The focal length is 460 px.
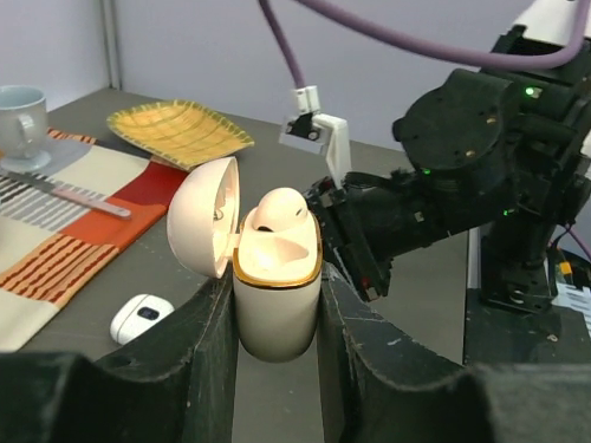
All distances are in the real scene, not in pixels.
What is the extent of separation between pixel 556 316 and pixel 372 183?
261mm

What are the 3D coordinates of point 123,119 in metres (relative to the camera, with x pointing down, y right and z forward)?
(-0.160, -0.271, 0.713)

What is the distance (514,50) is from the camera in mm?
340

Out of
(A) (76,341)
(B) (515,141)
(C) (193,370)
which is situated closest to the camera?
(C) (193,370)

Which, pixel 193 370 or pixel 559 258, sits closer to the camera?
pixel 193 370

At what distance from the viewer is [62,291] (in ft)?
1.386

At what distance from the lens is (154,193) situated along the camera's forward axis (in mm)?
588

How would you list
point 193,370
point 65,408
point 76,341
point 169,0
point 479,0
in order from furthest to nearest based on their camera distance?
point 169,0
point 479,0
point 76,341
point 193,370
point 65,408

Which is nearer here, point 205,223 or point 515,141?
point 205,223

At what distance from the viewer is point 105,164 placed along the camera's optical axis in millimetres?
633

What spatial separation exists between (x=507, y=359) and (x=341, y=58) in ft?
1.828

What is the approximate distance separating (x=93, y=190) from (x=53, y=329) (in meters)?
0.233

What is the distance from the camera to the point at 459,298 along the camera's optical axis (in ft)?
1.610

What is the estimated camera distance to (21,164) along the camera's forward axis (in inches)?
23.71

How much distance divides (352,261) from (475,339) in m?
0.176

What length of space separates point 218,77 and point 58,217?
1.530 ft

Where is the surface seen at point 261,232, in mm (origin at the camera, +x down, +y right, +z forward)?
(3, -10, 130)

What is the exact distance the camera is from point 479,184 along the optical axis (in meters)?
0.289

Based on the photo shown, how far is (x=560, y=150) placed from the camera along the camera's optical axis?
0.322 metres

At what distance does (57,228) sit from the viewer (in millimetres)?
507

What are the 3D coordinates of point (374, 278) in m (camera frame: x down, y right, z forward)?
(0.042, 0.058, 0.347)

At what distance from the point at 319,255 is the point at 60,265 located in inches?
16.52
